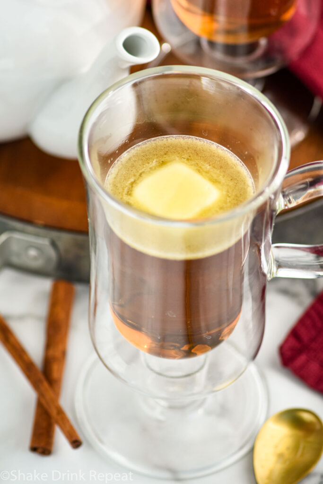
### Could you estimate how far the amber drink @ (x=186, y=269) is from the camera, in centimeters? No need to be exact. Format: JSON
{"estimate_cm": 32}

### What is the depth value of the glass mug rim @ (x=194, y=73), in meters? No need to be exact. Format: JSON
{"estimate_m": 0.33}

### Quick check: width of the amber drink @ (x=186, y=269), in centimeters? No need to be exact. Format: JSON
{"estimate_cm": 5}

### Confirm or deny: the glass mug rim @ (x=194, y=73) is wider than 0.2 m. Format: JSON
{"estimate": false}

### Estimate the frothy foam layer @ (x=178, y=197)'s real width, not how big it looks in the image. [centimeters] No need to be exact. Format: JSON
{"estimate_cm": 5}

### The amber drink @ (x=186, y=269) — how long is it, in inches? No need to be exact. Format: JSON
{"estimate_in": 3}

